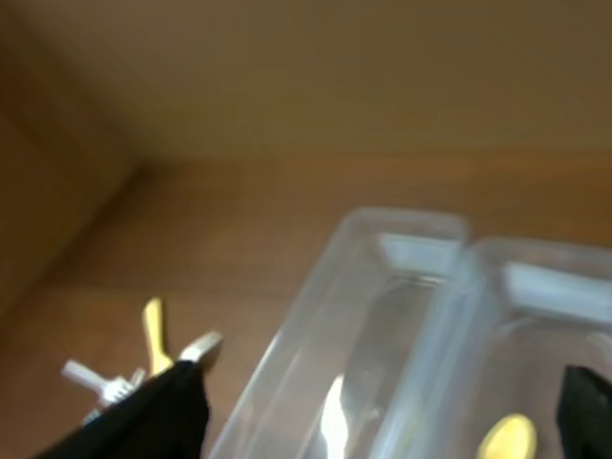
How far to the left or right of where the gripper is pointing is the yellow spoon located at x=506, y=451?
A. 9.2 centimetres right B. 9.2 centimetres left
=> A
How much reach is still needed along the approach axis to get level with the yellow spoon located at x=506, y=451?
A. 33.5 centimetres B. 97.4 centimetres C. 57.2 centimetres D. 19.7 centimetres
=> D
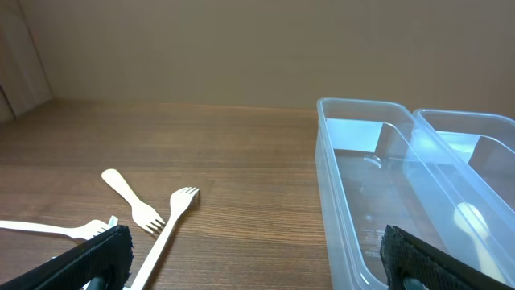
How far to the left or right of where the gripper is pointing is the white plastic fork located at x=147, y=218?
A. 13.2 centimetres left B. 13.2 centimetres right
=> A
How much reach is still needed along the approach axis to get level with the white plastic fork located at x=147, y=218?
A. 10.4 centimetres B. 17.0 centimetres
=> B
